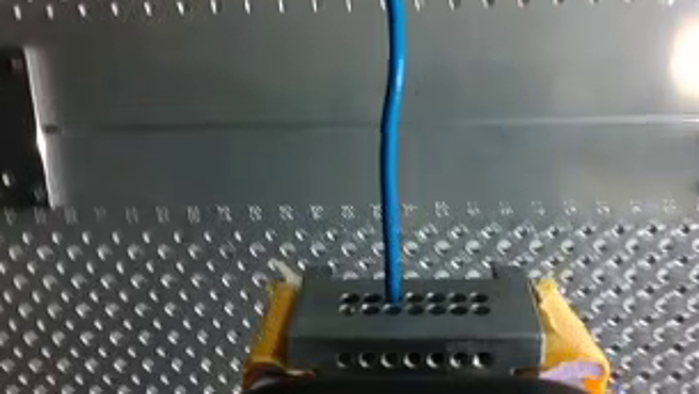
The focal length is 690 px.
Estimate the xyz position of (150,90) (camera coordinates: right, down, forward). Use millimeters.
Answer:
(-121, -65, 435)

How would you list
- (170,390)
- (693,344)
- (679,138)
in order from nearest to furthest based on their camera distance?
(679,138) → (693,344) → (170,390)

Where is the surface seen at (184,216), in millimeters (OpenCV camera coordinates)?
(-105, 13, 453)

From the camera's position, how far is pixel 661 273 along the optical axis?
1.398ft

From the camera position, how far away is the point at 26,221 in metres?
0.466

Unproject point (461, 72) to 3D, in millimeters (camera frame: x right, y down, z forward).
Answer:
(67, -75, 409)

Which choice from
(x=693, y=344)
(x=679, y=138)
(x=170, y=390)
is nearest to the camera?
(x=679, y=138)

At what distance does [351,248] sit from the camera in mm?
446

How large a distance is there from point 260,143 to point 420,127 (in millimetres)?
100

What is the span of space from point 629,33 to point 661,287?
0.527 ft

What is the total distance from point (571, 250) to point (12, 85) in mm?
360

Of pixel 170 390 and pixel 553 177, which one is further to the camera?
pixel 170 390

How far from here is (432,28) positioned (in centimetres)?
40.5

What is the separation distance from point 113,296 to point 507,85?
0.291 m

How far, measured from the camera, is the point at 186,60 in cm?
42.7

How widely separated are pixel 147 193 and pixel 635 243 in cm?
31.2

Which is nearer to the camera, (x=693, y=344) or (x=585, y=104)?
(x=585, y=104)

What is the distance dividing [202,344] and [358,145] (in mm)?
174

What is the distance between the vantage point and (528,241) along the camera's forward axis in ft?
1.407

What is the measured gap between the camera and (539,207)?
16.66 inches

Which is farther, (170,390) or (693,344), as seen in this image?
(170,390)

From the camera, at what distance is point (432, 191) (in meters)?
0.429

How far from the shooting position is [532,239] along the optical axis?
428mm
